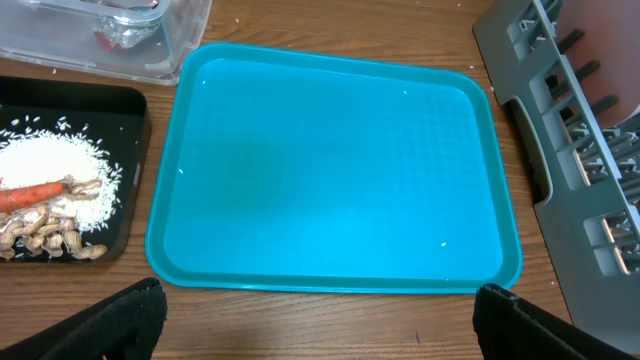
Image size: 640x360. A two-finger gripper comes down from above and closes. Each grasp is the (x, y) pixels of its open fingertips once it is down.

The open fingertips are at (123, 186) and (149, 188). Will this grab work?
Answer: Yes

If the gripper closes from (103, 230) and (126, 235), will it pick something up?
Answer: No

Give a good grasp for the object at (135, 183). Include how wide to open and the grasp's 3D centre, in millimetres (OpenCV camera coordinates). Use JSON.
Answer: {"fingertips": [[123, 181], [151, 184]], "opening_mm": 27, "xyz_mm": [-193, 2, 340]}

